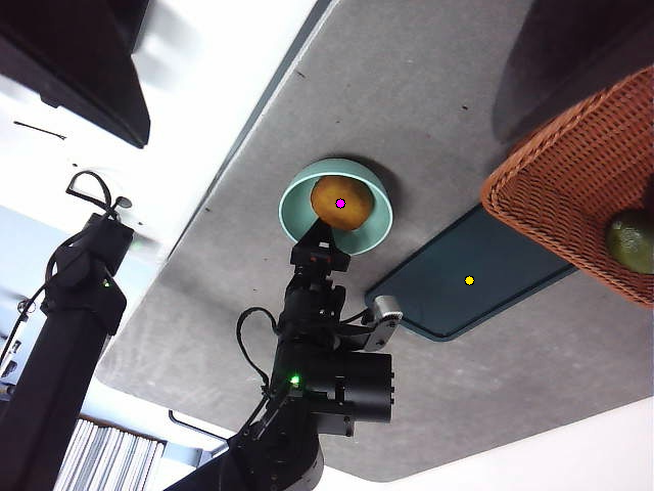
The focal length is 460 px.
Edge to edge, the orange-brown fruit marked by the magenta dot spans 6.7 centimetres.
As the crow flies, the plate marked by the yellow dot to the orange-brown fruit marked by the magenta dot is 23.4 centimetres.
